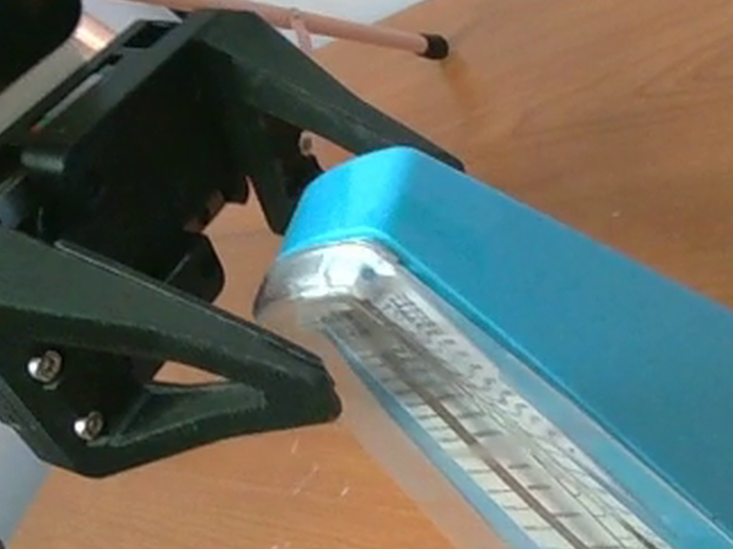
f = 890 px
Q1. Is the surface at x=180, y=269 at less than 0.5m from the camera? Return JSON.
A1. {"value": true}

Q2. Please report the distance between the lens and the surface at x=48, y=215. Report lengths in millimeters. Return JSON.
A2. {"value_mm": 214}

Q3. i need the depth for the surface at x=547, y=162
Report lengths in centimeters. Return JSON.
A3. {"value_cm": 50.9}

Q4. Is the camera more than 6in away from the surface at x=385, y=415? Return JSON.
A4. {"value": true}

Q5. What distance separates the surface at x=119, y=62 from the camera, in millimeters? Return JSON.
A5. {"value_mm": 230}

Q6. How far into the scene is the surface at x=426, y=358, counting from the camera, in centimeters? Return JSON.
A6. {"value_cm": 19.4}

